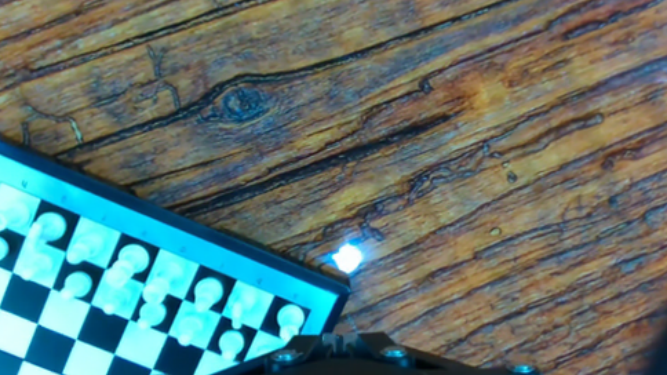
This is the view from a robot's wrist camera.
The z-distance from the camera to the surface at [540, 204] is 0.362 m.
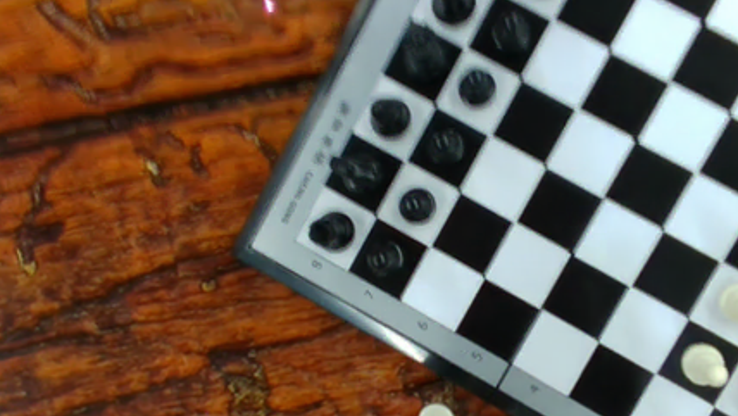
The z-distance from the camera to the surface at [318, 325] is 0.304 m.
